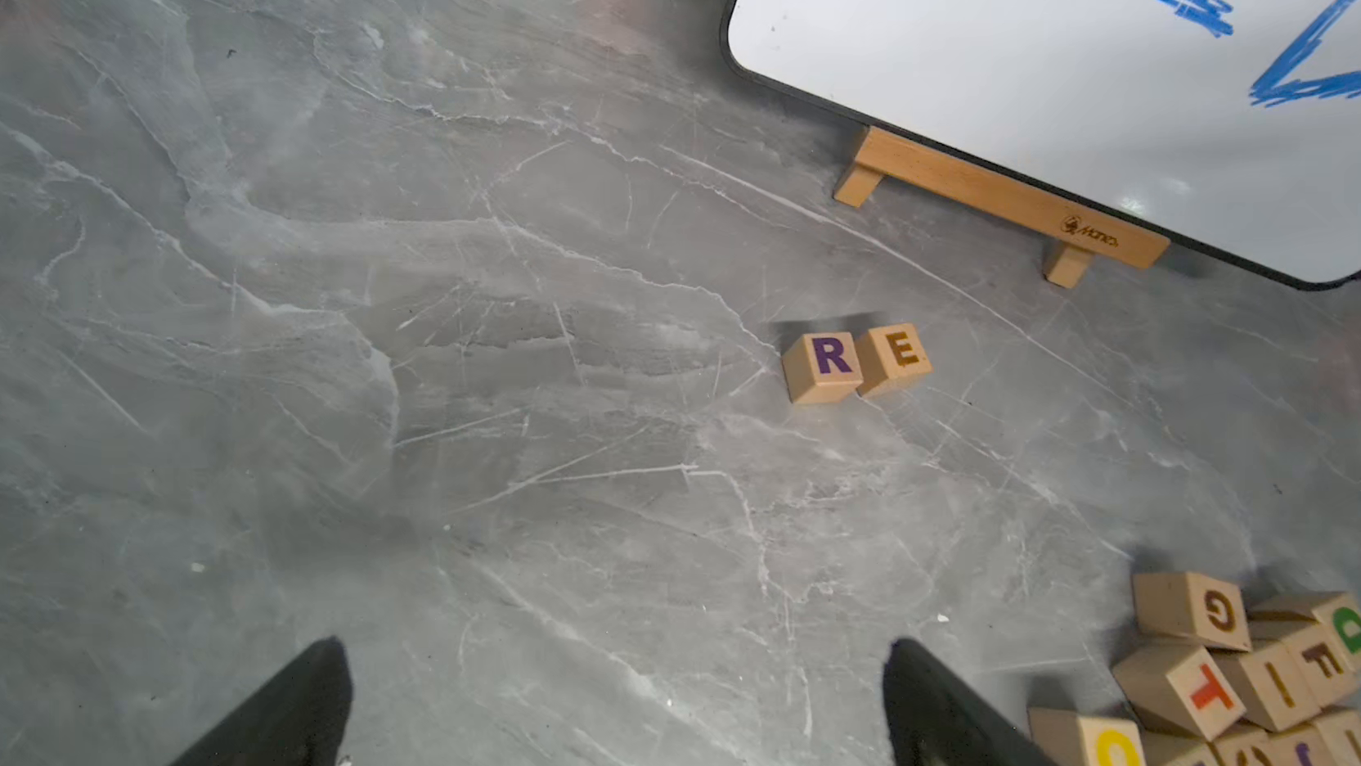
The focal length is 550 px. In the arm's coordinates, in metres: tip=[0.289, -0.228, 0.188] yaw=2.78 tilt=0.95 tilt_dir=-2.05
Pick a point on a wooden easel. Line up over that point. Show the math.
Wooden easel: pixel (1089, 232)
Going straight down, the gripper lands at: (563, 660)
Error right in the picture ≈ 0.310 m
Error up in the picture ≈ 0.219 m
Picture right, in the arm's axes = (cos(yaw), sin(yaw)) = (cos(2.78), sin(2.78)) = (-0.935, 0.354)
Picture up, in the arm's axes = (-sin(yaw), cos(yaw)) = (-0.354, -0.935)
Move = error right × picture right + error up × picture up = 0.310 × (-0.935, 0.354) + 0.219 × (-0.354, -0.935) = (-0.367, -0.095) m
New position = tip + move = (0.289, -0.228) + (-0.367, -0.095) = (-0.078, -0.323) m
Length of the move = √((-0.367)² + (-0.095)²) = 0.379 m
Lined up to begin with (within 0.02 m)? 0.379 ≥ 0.02, so no
